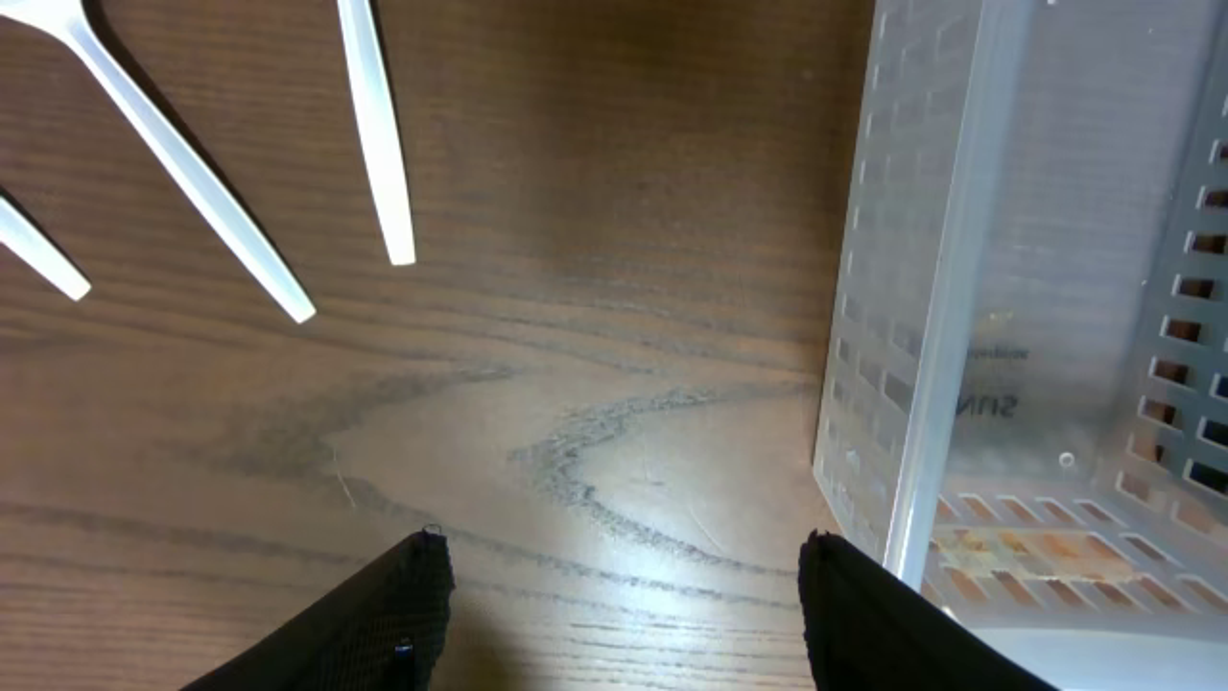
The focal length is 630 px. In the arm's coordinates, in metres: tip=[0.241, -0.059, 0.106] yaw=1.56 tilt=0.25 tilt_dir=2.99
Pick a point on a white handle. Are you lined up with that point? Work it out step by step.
White handle: pixel (23, 238)
Going straight down, the gripper lands at: (604, 374)
Gap right in the picture ~ -0.184 m
Gap up in the picture ~ 0.044 m
Picture right, in the arm's axes = (cos(yaw), sin(yaw)) = (cos(1.56), sin(1.56)) = (0.011, 1.000)
Picture up, in the arm's axes = (-sin(yaw), cos(yaw)) = (-1.000, 0.011)
Move = gap right * picture right + gap up * picture up = -0.184 * (0.011, 1.000) + 0.044 * (-1.000, 0.011) = (-0.046, -0.184) m
Target = tip + move = (0.241, -0.059) + (-0.046, -0.184) = (0.195, -0.243) m
Length of the move = sqrt((-0.046)**2 + (-0.184)**2) = 0.190 m
Lined up (within 0.02 m)? 0.190 >= 0.02, so no
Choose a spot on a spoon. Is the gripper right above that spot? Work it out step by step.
Spoon: pixel (227, 223)
Going straight down, the gripper lands at: (604, 374)
Gap right in the picture ~ -0.121 m
Gap up in the picture ~ 0.050 m
Picture right, in the arm's axes = (cos(yaw), sin(yaw)) = (cos(1.56), sin(1.56)) = (0.011, 1.000)
Picture up, in the arm's axes = (-sin(yaw), cos(yaw)) = (-1.000, 0.011)
Move = gap right * picture right + gap up * picture up = -0.121 * (0.011, 1.000) + 0.050 * (-1.000, 0.011) = (-0.051, -0.120) m
Target = tip + move = (0.241, -0.059) + (-0.051, -0.120) = (0.190, -0.179) m
Length of the move = sqrt((-0.051)**2 + (-0.120)**2) = 0.130 m
Lined up (within 0.02 m)? 0.130 >= 0.02, so no
